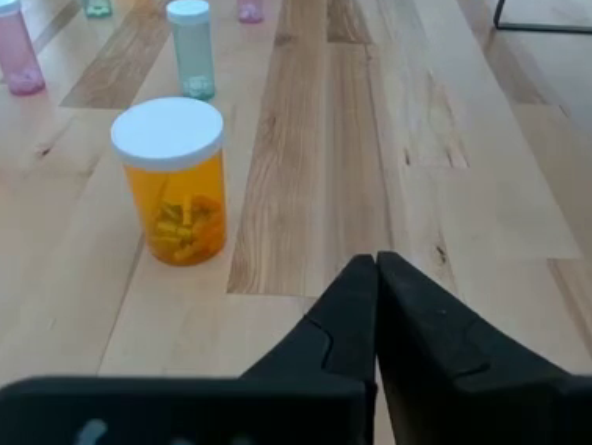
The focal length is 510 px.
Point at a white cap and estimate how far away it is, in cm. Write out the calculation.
Pixel: (168, 133)
Opposite edges: (111, 134), (223, 134)
Apparent size = 223 − 111 = 112 px
Physical size ≈ 4.4 cm
Depth = focal length × physical size ÷ apparent size = 510 × 4.4 ÷ 112 = 20.0 cm
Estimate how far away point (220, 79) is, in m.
0.372
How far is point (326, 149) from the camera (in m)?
0.314
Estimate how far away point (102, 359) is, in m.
0.200
